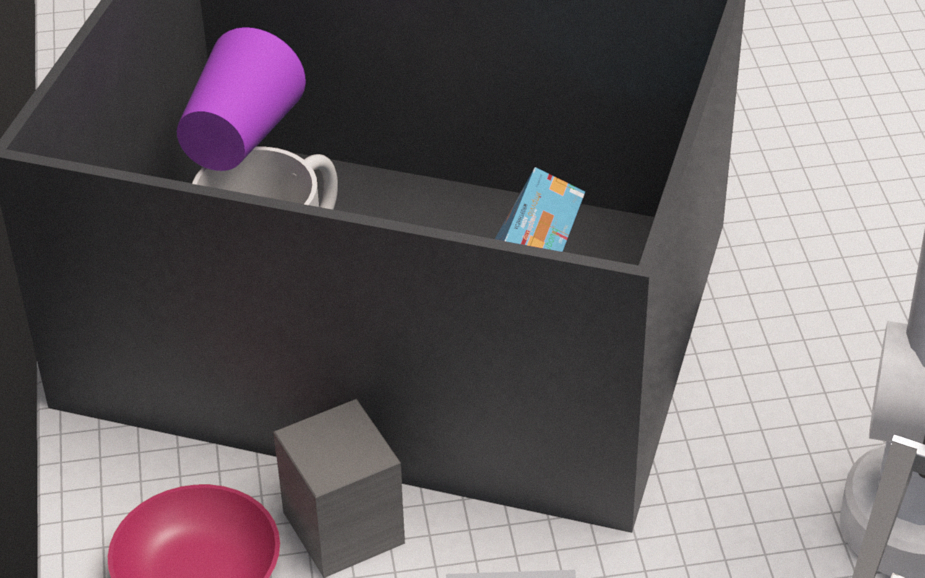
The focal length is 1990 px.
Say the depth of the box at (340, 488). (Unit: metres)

1.17

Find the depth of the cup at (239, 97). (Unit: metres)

1.32

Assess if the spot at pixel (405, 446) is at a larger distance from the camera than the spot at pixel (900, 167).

no

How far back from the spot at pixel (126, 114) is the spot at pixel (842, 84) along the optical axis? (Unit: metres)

0.22

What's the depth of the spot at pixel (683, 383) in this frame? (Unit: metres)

1.34

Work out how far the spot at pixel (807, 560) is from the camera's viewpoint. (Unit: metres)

1.23

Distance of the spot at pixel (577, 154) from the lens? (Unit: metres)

1.44

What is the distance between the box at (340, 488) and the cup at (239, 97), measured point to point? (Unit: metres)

0.30

